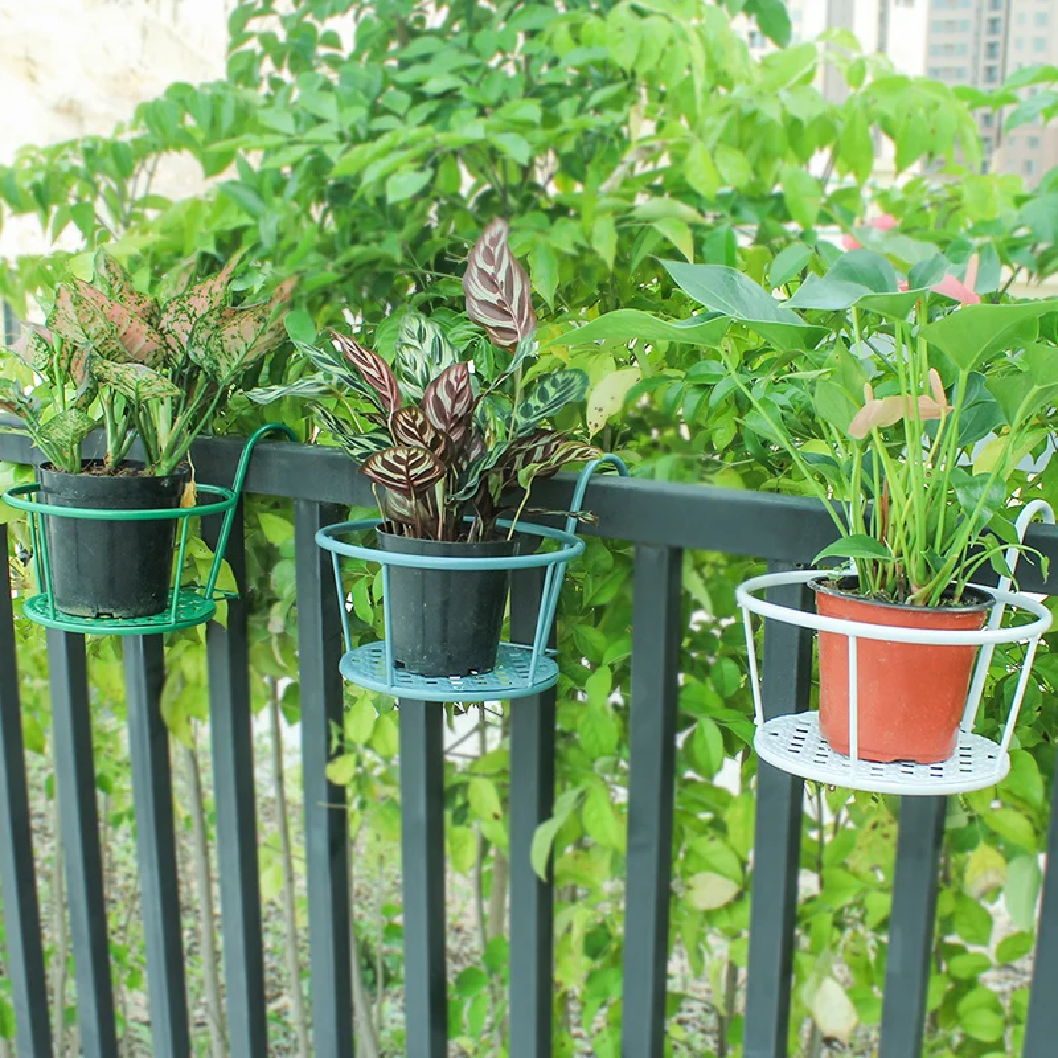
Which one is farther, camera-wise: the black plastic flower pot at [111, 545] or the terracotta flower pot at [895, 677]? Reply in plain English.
The black plastic flower pot is further away.

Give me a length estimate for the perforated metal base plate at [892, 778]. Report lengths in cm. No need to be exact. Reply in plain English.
Somewhere around 16 centimeters.

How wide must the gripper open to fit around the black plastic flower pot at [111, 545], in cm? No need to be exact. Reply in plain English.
Something like 12 centimeters.

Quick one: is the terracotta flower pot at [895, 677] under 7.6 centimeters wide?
No.

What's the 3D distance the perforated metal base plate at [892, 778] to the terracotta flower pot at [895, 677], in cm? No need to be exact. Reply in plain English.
My estimate is 6 centimeters.

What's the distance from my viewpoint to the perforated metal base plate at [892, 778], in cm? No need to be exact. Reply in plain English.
Close to 102 centimeters.

